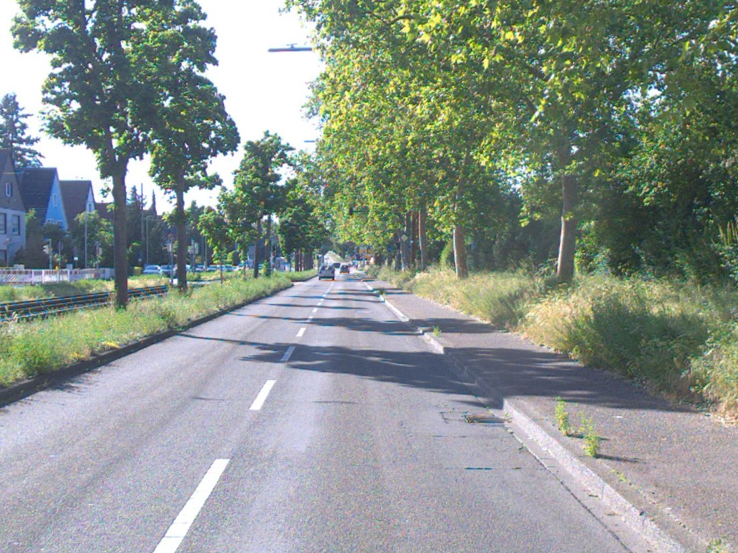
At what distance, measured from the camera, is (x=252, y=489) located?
756 cm

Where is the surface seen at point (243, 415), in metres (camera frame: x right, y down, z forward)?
(-1.28, 1.34, 11.10)

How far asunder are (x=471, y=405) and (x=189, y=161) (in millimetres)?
23842

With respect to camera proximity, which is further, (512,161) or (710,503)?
(512,161)

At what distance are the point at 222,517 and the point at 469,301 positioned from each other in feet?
80.2

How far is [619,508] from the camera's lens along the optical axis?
7.12 m

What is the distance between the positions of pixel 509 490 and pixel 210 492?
6.82 ft

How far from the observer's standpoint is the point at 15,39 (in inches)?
1000

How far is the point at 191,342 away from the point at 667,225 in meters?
18.9

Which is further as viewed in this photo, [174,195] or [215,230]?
[215,230]

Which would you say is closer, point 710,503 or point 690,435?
point 710,503

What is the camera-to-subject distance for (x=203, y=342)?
827 inches

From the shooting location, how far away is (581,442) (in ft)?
29.4

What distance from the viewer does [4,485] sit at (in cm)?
753

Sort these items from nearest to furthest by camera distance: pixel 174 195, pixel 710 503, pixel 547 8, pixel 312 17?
pixel 710 503 → pixel 547 8 → pixel 312 17 → pixel 174 195

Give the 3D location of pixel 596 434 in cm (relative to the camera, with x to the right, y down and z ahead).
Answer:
(176, 117, 846)

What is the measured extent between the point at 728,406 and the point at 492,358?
6.63 metres

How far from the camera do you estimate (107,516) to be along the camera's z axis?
6.70 m

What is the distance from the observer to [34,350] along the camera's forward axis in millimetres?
13109

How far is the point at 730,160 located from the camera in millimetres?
26705

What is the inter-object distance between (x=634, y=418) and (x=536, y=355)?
22.4ft

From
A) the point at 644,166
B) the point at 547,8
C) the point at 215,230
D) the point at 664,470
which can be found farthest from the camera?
the point at 215,230

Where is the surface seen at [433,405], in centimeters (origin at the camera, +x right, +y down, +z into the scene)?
(72, 135, 1204)
